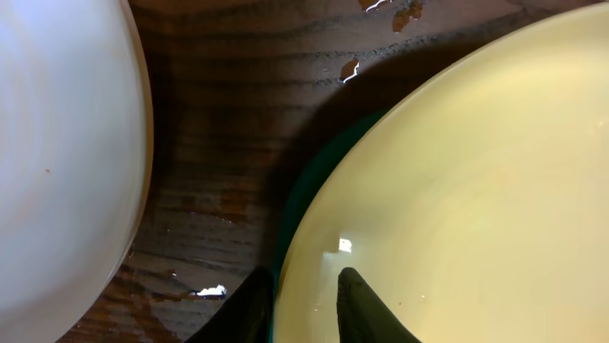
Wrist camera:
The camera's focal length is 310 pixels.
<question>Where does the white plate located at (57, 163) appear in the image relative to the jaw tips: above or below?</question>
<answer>Above.</answer>
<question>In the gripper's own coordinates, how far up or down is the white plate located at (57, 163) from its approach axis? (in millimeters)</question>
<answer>Up 29 millimeters.</answer>
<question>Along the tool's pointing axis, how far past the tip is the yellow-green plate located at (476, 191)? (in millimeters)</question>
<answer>Approx. 19 millimeters.</answer>
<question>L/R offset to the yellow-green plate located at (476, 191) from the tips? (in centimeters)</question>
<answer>Right 5.8 centimeters.</answer>
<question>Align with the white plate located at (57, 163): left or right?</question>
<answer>Left.</answer>
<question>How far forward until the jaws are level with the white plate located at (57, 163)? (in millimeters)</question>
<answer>Approx. 25 millimeters.</answer>
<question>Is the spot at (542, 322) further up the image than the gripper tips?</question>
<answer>No.</answer>
